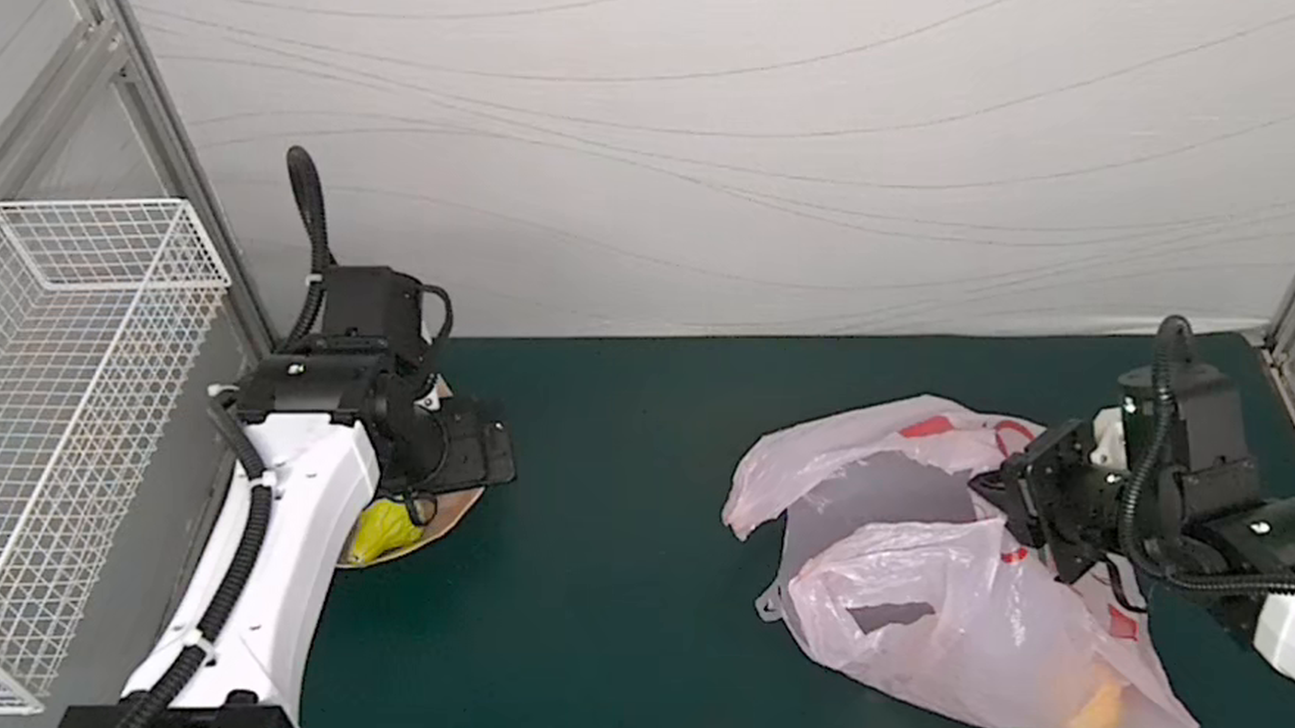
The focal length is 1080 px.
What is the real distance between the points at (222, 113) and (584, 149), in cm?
34.8
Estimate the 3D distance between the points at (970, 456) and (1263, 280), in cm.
60.0
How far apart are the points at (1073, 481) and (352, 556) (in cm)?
62.9
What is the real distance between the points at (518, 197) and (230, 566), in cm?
70.4
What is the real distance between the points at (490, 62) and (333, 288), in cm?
41.9
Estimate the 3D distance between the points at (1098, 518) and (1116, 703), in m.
0.272
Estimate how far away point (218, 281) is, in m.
0.821
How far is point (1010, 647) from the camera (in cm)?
78.7
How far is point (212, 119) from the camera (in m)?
1.051
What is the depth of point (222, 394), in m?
0.619
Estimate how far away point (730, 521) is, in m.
0.969
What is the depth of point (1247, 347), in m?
1.268
